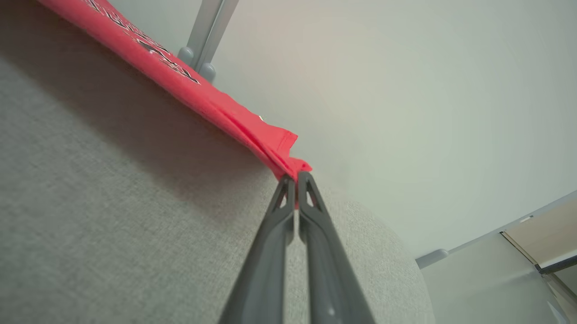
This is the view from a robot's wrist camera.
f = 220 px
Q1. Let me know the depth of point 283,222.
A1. 7.5 centimeters.

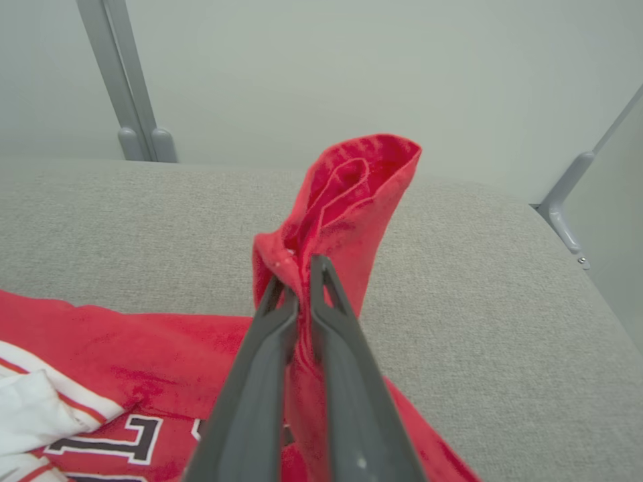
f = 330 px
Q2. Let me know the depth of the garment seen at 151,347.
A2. 19.5 centimeters.

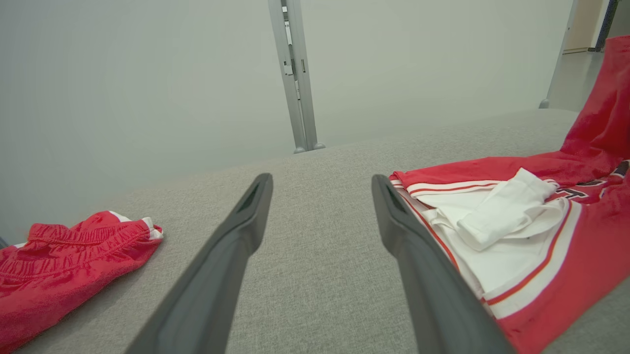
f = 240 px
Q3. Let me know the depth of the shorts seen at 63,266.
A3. 21.5 centimeters.

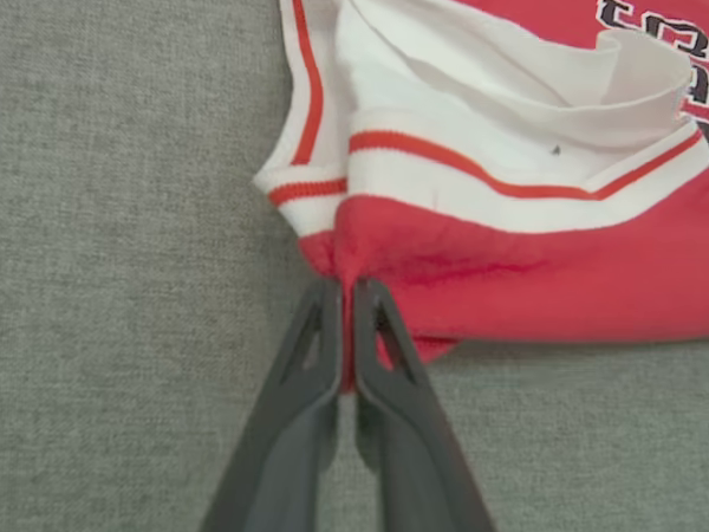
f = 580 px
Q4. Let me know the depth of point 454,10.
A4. 16.7 centimeters.

